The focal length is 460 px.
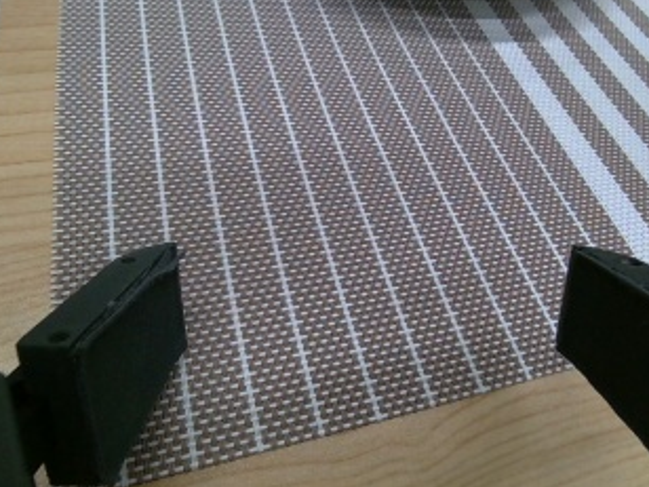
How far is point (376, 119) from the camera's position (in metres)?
0.147

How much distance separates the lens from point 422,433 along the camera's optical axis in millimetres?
99

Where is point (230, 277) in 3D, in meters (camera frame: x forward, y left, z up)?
(0.112, 0.023, -0.008)

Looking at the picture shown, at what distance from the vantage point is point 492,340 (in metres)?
0.113

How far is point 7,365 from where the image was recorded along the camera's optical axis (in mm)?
95

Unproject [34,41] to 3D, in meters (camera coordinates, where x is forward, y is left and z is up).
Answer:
(0.143, 0.091, 0.064)

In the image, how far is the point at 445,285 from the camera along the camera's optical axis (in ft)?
0.390

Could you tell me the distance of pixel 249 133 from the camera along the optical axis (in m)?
0.136

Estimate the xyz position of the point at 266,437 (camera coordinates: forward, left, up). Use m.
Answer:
(0.095, 0.012, -0.040)

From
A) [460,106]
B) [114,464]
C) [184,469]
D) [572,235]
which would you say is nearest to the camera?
[114,464]

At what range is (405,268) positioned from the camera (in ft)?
0.393

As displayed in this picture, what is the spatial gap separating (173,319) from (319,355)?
0.036m

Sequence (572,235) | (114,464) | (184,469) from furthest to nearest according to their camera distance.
(572,235) → (184,469) → (114,464)

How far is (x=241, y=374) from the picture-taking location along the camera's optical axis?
100mm

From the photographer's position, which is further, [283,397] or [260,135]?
[260,135]

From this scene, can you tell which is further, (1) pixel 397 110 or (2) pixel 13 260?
(1) pixel 397 110

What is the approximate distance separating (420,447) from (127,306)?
0.221 ft

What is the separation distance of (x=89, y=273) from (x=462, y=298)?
92mm

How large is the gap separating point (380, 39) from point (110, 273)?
135mm

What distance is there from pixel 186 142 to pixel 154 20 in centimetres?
5.7

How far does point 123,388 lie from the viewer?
6.8 cm

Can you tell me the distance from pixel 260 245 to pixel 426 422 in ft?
0.190

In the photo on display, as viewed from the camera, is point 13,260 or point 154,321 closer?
point 154,321
